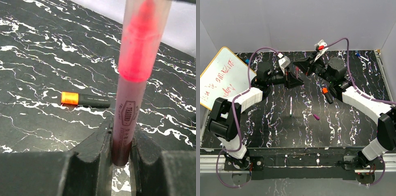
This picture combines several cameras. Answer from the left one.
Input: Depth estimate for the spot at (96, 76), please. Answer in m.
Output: Its depth is about 0.455 metres.
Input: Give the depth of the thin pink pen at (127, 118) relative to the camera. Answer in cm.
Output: The camera is 9.1 centimetres from the thin pink pen at (127, 118).
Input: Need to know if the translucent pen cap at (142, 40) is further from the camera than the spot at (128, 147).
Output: no
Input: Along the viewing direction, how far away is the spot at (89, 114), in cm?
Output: The spot at (89, 114) sits about 38.6 centimetres away.
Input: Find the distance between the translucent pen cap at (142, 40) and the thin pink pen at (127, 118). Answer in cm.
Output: approx 4.5 centimetres
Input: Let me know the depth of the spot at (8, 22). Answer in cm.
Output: I'd estimate 49.1 centimetres.
